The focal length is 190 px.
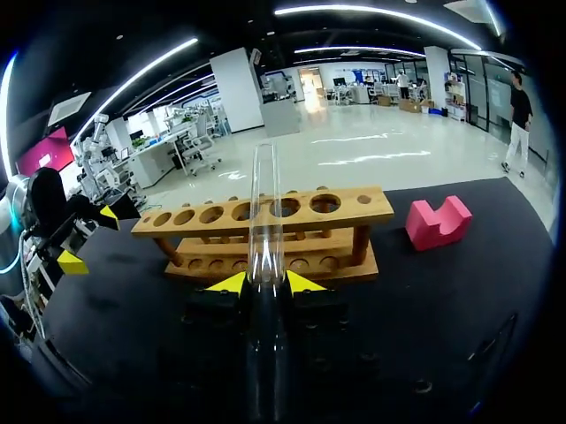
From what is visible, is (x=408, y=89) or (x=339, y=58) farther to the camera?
(x=339, y=58)

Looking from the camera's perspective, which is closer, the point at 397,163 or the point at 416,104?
the point at 397,163

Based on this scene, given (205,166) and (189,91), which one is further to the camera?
(189,91)

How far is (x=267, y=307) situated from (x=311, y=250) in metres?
0.10

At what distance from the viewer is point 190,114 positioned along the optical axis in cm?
396.1

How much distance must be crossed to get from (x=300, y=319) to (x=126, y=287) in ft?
0.89

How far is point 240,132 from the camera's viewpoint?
4.85 metres

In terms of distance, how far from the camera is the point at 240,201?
0.15 meters

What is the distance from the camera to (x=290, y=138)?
3402 mm

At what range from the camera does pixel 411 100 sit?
11.966 ft

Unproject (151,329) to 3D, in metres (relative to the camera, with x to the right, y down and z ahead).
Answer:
(-0.133, 0.139, 0.141)

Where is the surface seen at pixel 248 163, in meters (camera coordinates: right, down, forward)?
(-0.336, -0.624, 2.732)

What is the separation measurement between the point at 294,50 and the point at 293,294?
6.56 m

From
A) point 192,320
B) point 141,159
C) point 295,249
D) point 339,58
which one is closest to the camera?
point 192,320

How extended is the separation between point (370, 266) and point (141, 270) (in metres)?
0.30

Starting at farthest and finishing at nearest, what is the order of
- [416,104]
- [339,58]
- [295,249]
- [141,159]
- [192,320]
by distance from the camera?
1. [339,58]
2. [416,104]
3. [141,159]
4. [295,249]
5. [192,320]

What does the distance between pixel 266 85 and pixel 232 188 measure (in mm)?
4213

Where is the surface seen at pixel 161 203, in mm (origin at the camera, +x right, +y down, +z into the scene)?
(-1564, -29, 2336)

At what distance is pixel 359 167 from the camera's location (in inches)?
79.53

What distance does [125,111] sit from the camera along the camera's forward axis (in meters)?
4.50

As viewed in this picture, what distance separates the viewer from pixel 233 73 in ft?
12.74

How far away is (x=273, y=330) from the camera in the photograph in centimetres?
8.8

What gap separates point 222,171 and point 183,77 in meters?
4.26
